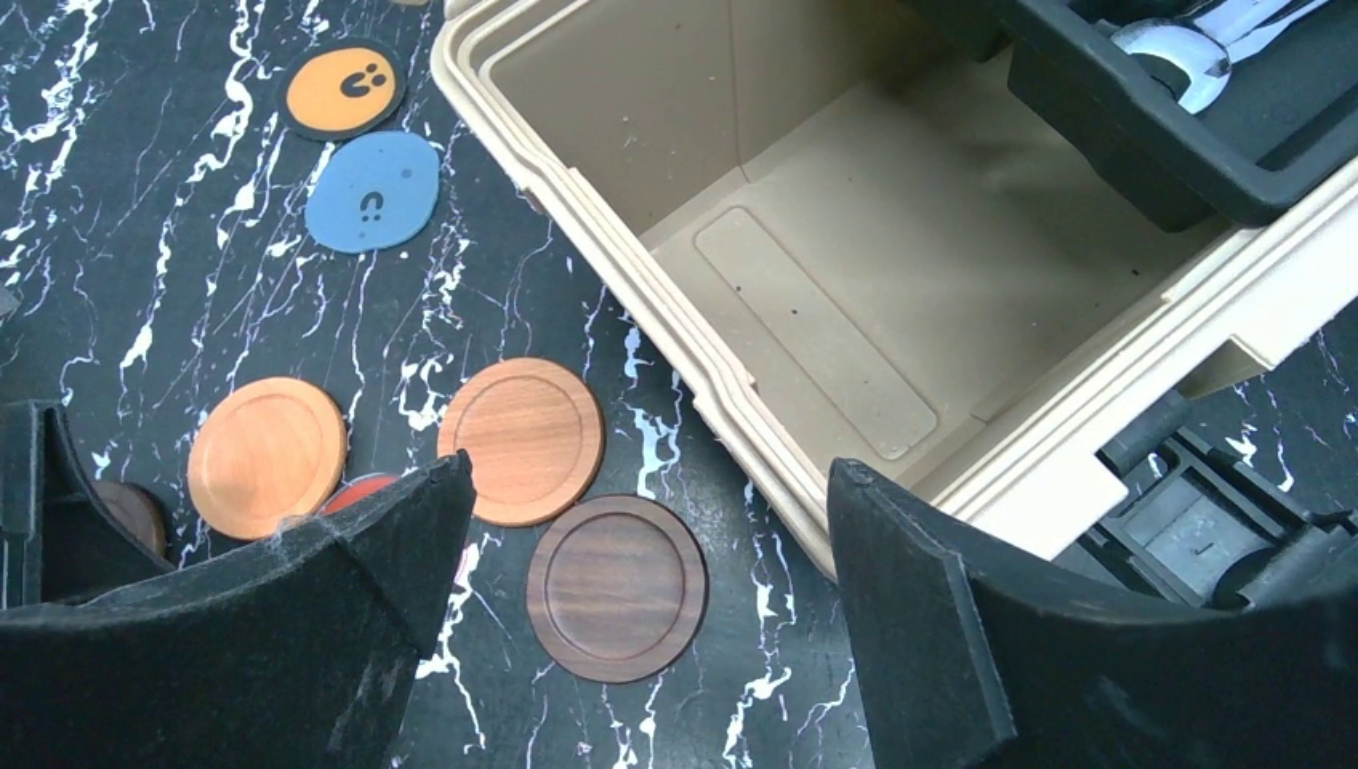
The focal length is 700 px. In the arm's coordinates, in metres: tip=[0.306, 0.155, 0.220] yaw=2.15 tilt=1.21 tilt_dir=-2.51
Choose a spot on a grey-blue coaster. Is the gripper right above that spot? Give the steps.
Grey-blue coaster: at (375, 196)
Where the gripper would land: (718, 562)
Gap right in the picture ≈ -0.205 m
Gap up in the picture ≈ 0.222 m
Picture right, in the arm's axes = (cos(yaw), sin(yaw)) = (cos(2.15), sin(2.15)) = (-0.547, 0.837)
Picture up, in the arm's axes = (-sin(yaw), cos(yaw)) = (-0.837, -0.547)
Move = gap right × picture right + gap up × picture up = -0.205 × (-0.547, 0.837) + 0.222 × (-0.837, -0.547) = (-0.074, -0.293) m
Goal = tip + move = (0.306, 0.155) + (-0.074, -0.293) = (0.232, -0.138) m
Distance to move = √((-0.074)² + (-0.293)²) = 0.302 m
Lined up (within 0.02 m)? 0.302 ≥ 0.02, so no
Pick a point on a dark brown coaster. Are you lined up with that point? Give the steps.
Dark brown coaster: at (620, 569)
Where the gripper would land: (718, 562)
Gap right in the picture ≈ -0.047 m
Gap up in the picture ≈ -0.003 m
Picture right, in the arm's axes = (cos(yaw), sin(yaw)) = (cos(2.15), sin(2.15)) = (-0.547, 0.837)
Picture up, in the arm's axes = (-sin(yaw), cos(yaw)) = (-0.837, -0.547)
Move = gap right × picture right + gap up × picture up = -0.047 × (-0.547, 0.837) + (-0.003) × (-0.837, -0.547) = (0.028, -0.038) m
Goal = tip + move = (0.306, 0.155) + (0.028, -0.038) = (0.334, 0.117) m
Distance to move = √(0.028² + (-0.038)²) = 0.047 m
Lined up (within 0.02 m)? 0.047 ≥ 0.02, so no
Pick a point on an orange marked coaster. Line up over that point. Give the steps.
Orange marked coaster: at (521, 417)
Where the gripper would land: (718, 562)
Gap right in the picture ≈ -0.102 m
Gap up in the picture ≈ 0.076 m
Picture right, in the arm's axes = (cos(yaw), sin(yaw)) = (cos(2.15), sin(2.15)) = (-0.547, 0.837)
Picture up, in the arm's axes = (-sin(yaw), cos(yaw)) = (-0.837, -0.547)
Move = gap right × picture right + gap up × picture up = -0.102 × (-0.547, 0.837) + 0.076 × (-0.837, -0.547) = (-0.008, -0.127) m
Goal = tip + move = (0.306, 0.155) + (-0.008, -0.127) = (0.298, 0.028) m
Distance to move = √((-0.008)² + (-0.127)²) = 0.127 m
Lined up before the move (within 0.02 m)? 0.127 ≥ 0.02, so no
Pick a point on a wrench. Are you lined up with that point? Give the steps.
Wrench: at (1205, 40)
Where the gripper would land: (718, 562)
Gap right in the picture ≈ 0.190 m
Gap up in the picture ≈ 0.166 m
Picture right, in the arm's axes = (cos(yaw), sin(yaw)) = (cos(2.15), sin(2.15)) = (-0.547, 0.837)
Picture up, in the arm's axes = (-sin(yaw), cos(yaw)) = (-0.837, -0.547)
Move = gap right × picture right + gap up × picture up = 0.190 × (-0.547, 0.837) + 0.166 × (-0.837, -0.547) = (-0.243, 0.068) m
Goal = tip + move = (0.306, 0.155) + (-0.243, 0.068) = (0.063, 0.223) m
Distance to move = √((-0.243)² + 0.068²) = 0.252 m
Lined up (within 0.02 m)? 0.252 ≥ 0.02, so no
